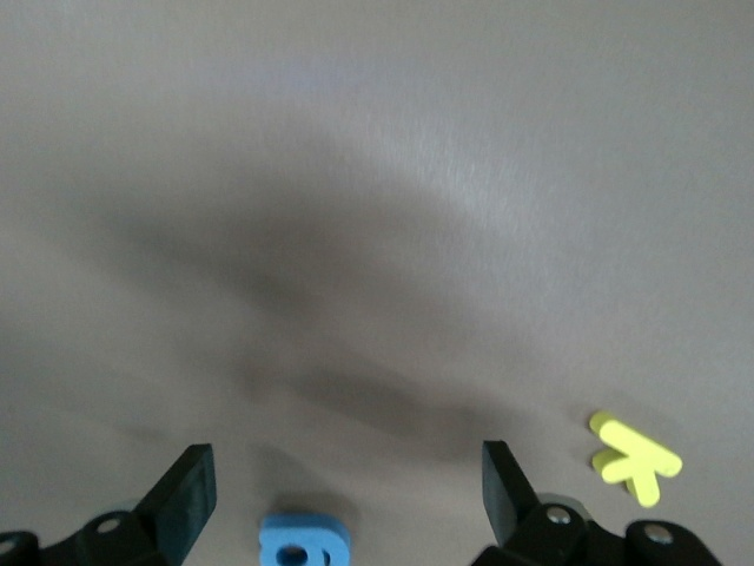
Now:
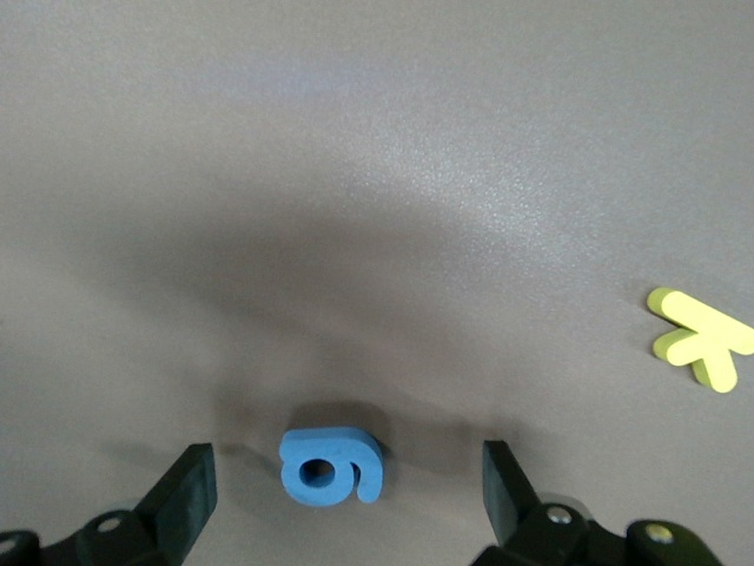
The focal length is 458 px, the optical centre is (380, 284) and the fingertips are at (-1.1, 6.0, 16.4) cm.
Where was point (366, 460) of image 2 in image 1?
[336, 548]
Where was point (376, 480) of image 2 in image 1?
[343, 565]
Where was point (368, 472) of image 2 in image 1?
[336, 558]
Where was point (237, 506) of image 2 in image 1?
out of view
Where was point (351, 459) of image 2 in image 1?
[323, 546]
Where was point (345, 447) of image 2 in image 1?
[318, 536]
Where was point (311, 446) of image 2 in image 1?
[288, 533]
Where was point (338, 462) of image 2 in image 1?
[311, 549]
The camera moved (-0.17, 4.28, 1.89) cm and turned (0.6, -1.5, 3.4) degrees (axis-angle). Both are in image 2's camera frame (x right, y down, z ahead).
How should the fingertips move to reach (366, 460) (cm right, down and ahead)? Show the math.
Match in image 1: (336, 548)
Lens distortion: small
With the camera's turn undone = (336, 548) rotated by (-0.6, 1.5, -3.4) degrees = (364, 556)
Parallax in y = 556 - 460 = 96 px
Pixels from centre = 556 - 284 = 272 px
Depth = (focal length * move down - pixels from centre * move ahead) / parallax = (458 * 4.28 - 272 * 1.89) / 96 = (1960.24 - 514.08) / 96 = 1446.16 / 96 = 15.1 cm
Right of the camera = (x - centre x) * depth / focal length = (366 - 380) * 15.1 / 458 = -0.5 cm
Down from the camera = (y - centre y) * depth / focal length = (460 - 284) * 15.1 / 458 = 5.8 cm
From the fingertips = (right, down, depth) - fingertips = (-0.5, 5.8, 15.1) - (-1.1, 6.0, 16.4) = (0.6, -0.2, -1.3) cm
Is that point where the fingertips would close? yes
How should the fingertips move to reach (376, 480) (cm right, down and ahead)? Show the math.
Match in image 1: (343, 565)
Lens distortion: small
With the camera's turn undone = (343, 565) rotated by (-0.6, 1.5, -3.4) degrees = (372, 573)
Parallax in y = 573 - 480 = 93 px
Pixels from centre = 573 - 284 = 289 px
Depth = (focal length * move down - pixels from centre * move ahead) / parallax = (458 * 4.28 - 289 * 1.89) / 93 = (1960.24 - 546.21) / 93 = 1414.03 / 93 = 15.2 cm
Right of the camera = (x - centre x) * depth / focal length = (376 - 380) * 15.2 / 458 = -0.1 cm
Down from the camera = (y - centre y) * depth / focal length = (480 - 284) * 15.2 / 458 = 6.5 cm
From the fingertips = (right, down, depth) - fingertips = (-0.1, 6.5, 15.2) - (-1.1, 6.0, 16.4) = (1.0, 0.5, -1.2) cm
Is that point where the fingertips would close? yes
